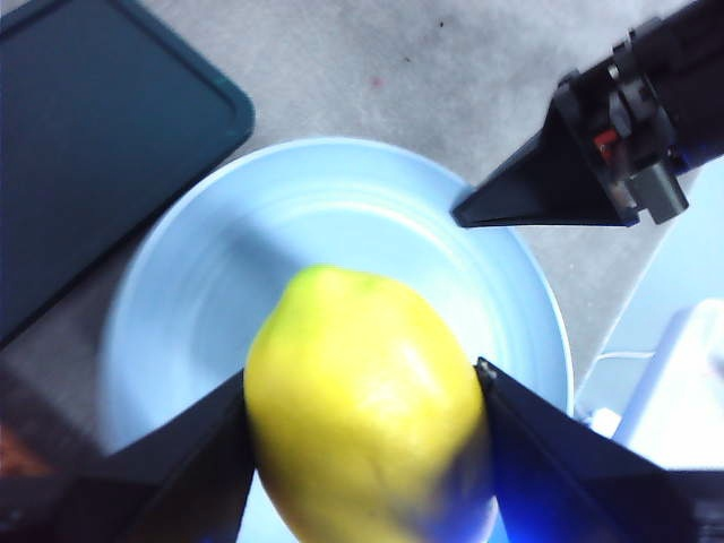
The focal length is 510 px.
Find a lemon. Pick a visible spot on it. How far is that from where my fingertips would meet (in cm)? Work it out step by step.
Where the fingertips would meet: at (370, 376), depth ≈ 13.3 cm
Lemon: at (365, 407), depth ≈ 9.7 cm
Forward = object depth − fingertip depth = 9.7 − 13.3 = -3.6 cm
Right of the fingertips ≈ -0.1 cm
Down from the fingertips ≈ -0.1 cm
Straight-line distance = √(forward² + right² + down²) = √((-3.6)² + (-0.1)² + (-0.1)²) = 3.6 cm
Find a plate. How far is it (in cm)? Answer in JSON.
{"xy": [358, 204], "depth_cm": 32.9}
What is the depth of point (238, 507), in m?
0.115
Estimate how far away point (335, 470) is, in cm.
9.7
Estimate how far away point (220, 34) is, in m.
0.384
